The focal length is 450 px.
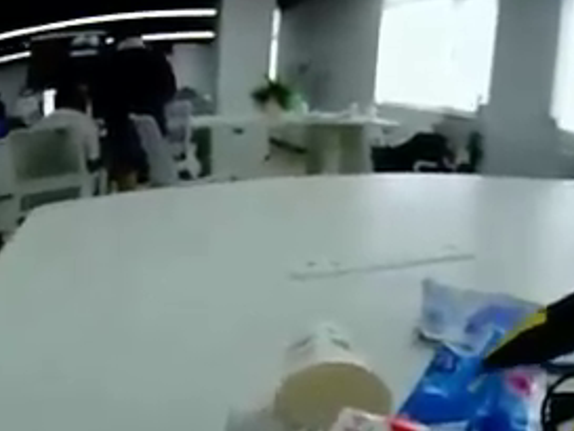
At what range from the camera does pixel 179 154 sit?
292.6 centimetres

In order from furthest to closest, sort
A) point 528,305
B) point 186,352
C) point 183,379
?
point 528,305
point 186,352
point 183,379

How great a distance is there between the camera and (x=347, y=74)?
16.755ft

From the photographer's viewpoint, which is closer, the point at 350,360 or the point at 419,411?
the point at 350,360

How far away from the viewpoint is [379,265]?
57.6 cm

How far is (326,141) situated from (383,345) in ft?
11.464

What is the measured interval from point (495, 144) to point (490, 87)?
1860mm

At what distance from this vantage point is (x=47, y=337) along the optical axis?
1.324 feet

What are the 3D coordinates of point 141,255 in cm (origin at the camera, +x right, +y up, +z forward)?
(-20.9, -5.0, 61.8)

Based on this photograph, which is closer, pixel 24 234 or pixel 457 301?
pixel 457 301

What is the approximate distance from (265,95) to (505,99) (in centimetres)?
188.5

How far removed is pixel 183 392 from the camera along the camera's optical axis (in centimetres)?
32.6

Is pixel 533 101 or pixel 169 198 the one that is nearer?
pixel 169 198

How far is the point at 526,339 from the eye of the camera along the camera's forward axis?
0.210m

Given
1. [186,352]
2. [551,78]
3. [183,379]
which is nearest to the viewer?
[183,379]

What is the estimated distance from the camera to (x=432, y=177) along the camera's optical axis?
1.200m

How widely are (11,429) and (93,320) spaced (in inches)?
6.79

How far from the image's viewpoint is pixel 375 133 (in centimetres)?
339.1

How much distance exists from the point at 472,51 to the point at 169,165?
102.59 inches

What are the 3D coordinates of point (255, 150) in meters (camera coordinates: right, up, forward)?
(-0.238, 0.486, 3.296)

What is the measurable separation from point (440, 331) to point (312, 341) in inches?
6.32

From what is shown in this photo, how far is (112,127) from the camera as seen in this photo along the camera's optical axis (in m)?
2.563

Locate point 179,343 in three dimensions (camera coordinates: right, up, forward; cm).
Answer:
(-10.2, -11.5, 39.6)
